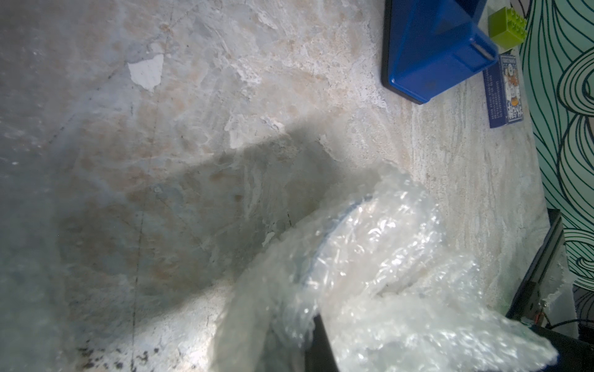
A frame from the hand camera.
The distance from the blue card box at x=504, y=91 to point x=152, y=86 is 42.3 centimetres.
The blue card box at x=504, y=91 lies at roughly 29.3 centimetres from the camera.
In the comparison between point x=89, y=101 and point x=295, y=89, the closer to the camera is point x=89, y=101.
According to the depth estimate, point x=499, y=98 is 29.8 centimetres from the camera.
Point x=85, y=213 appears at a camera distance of 10.1 centimetres.
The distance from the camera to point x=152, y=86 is 11.5 centimetres.
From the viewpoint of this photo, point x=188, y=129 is 12.2 centimetres away.
